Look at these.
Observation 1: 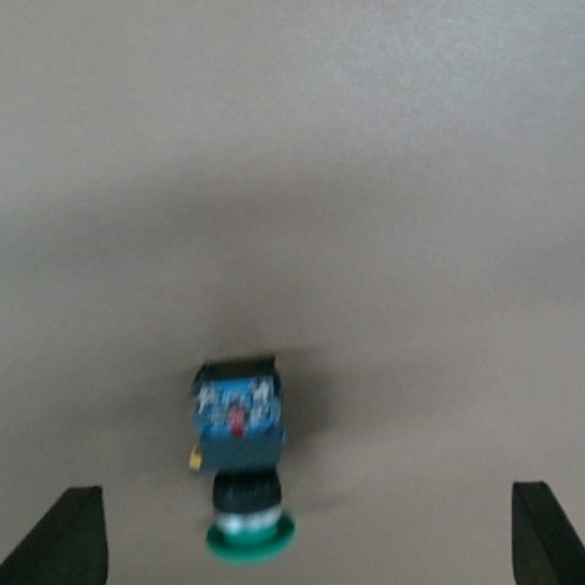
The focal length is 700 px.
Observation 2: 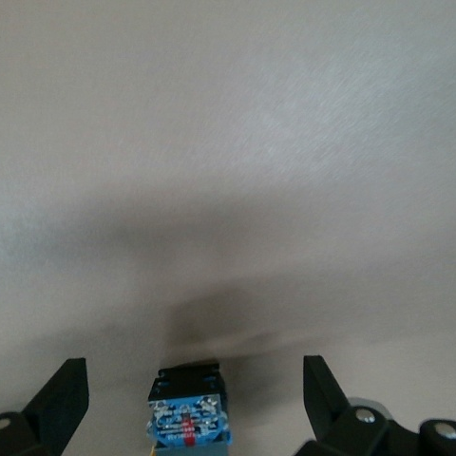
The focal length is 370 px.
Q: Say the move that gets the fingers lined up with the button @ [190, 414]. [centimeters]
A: 0.2 left, 2.3 down
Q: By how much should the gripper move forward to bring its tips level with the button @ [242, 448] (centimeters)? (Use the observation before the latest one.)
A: 11.6
